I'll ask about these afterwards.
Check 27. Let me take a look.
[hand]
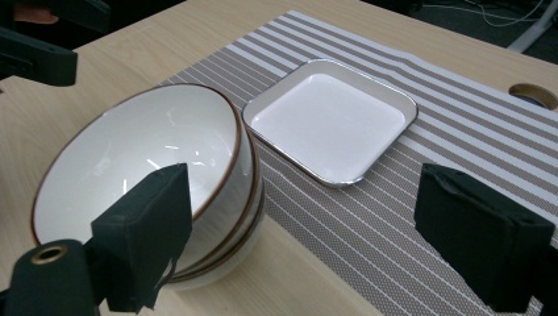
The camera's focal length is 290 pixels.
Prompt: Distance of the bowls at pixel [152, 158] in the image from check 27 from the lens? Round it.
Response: 0.20 meters

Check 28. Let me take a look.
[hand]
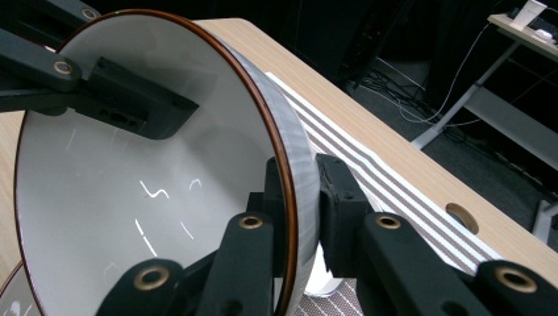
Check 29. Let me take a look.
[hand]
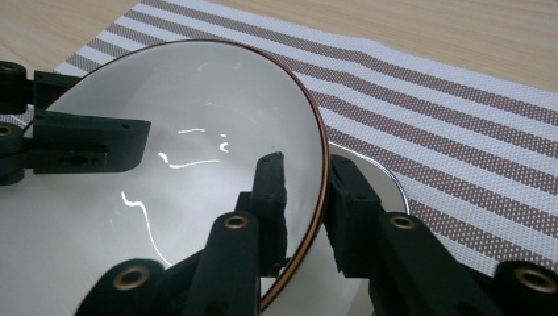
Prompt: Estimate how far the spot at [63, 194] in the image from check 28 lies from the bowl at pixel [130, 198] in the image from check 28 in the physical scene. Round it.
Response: 0.03 meters

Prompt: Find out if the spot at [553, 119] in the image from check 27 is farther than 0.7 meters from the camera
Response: no

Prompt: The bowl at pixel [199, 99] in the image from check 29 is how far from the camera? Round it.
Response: 0.12 meters

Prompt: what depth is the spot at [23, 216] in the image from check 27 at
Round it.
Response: 0.27 meters

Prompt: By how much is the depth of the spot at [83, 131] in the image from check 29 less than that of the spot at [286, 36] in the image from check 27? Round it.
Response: 0.35 meters

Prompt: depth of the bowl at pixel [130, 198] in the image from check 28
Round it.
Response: 0.16 meters

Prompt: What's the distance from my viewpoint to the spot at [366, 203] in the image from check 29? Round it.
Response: 0.07 meters

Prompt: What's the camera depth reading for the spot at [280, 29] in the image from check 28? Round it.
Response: 1.65 meters

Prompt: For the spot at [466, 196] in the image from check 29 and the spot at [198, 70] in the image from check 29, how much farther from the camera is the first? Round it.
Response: 0.03 meters

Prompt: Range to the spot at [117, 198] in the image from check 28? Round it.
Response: 0.16 meters

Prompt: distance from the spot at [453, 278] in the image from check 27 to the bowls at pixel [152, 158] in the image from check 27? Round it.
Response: 0.24 meters

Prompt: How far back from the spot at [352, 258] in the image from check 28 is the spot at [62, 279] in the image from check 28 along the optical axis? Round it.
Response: 0.06 meters

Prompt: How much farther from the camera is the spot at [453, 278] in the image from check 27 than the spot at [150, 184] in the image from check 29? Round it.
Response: 0.07 meters

